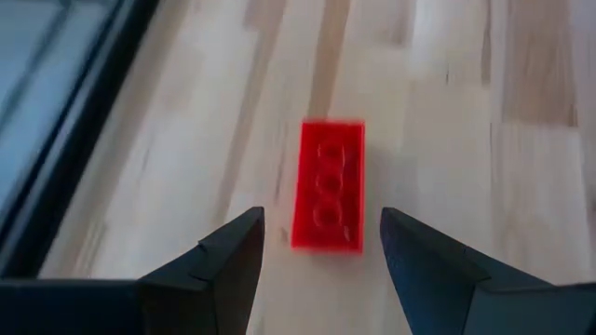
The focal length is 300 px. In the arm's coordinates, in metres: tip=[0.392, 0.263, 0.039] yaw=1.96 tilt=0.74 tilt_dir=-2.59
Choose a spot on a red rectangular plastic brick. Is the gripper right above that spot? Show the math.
Red rectangular plastic brick: at (328, 227)
Spot straight below the gripper: (332, 235)
Error right in the image ≈ -0.002 m
Error up in the image ≈ 0.004 m
Image right, in the arm's axes = (cos(yaw), sin(yaw)) = (cos(1.96), sin(1.96)) = (-0.379, 0.925)
Image up, in the arm's axes = (-sin(yaw), cos(yaw)) = (-0.925, -0.379)
Move = error right × image right + error up × image up = -0.002 × (-0.379, 0.925) + 0.004 × (-0.925, -0.379) = (-0.003, -0.003) m
Target = tip + move = (0.392, 0.263) + (-0.003, -0.003) = (0.389, 0.260) m
Length of the move = √((-0.003)² + (-0.003)²) = 0.004 m
Lined up (within 0.02 m)? 0.004 < 0.02, so yes
